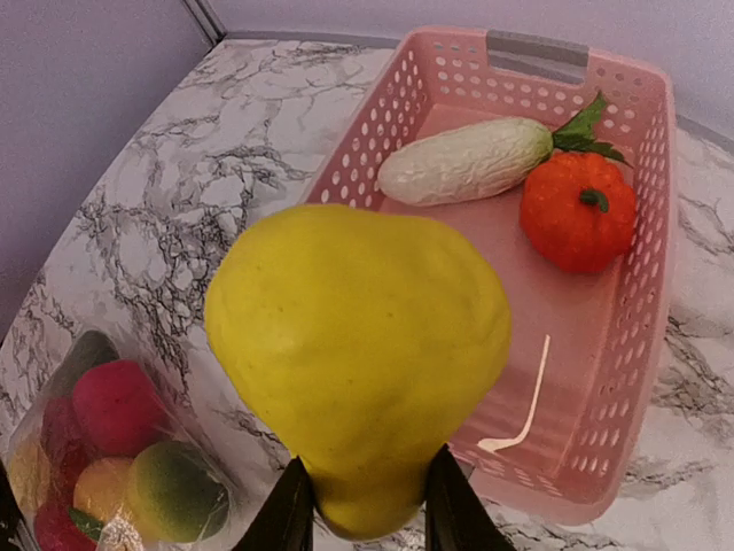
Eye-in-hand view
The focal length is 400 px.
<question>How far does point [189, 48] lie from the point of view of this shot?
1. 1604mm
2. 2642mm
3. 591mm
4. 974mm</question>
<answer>3.</answer>
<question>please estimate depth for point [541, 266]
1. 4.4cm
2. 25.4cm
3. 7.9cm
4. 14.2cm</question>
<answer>2.</answer>
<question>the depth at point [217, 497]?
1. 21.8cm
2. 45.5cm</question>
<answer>1.</answer>
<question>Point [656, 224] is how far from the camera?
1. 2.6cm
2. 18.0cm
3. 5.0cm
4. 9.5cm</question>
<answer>2.</answer>
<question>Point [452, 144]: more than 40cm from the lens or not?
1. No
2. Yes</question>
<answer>1.</answer>
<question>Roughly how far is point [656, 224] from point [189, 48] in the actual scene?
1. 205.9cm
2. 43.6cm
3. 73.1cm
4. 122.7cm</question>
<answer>3.</answer>
